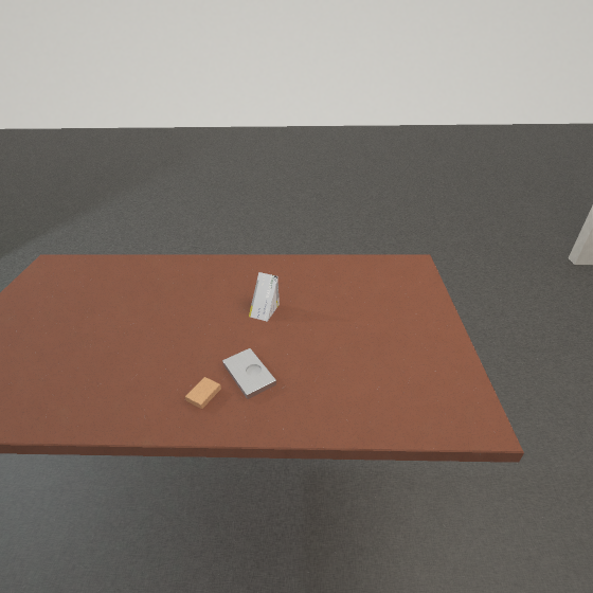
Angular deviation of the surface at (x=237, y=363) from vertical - 90 deg
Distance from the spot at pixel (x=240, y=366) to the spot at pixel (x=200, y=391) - 8.7 cm
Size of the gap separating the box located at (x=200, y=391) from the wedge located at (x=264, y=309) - 19.7 cm
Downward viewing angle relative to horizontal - 37 deg
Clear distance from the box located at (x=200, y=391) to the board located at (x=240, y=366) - 2.8 cm
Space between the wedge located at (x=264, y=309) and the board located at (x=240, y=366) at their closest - 9.9 cm
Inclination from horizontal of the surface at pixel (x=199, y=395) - 1 deg
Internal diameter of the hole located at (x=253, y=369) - 3.0 cm
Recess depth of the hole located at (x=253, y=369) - 0.5 cm
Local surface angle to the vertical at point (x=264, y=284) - 39 deg
